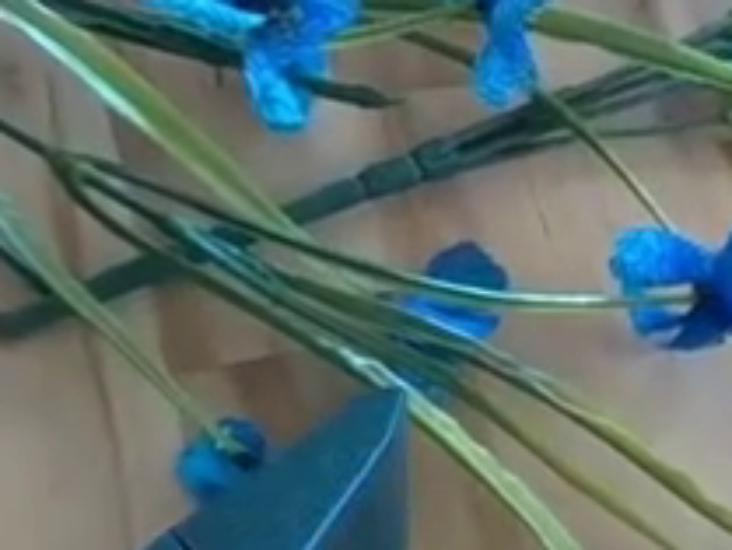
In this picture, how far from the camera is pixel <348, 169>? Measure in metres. 0.221
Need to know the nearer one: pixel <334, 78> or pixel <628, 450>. pixel <628, 450>
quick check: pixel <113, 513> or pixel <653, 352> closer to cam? pixel <113, 513>
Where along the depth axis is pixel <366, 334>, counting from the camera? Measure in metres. 0.198
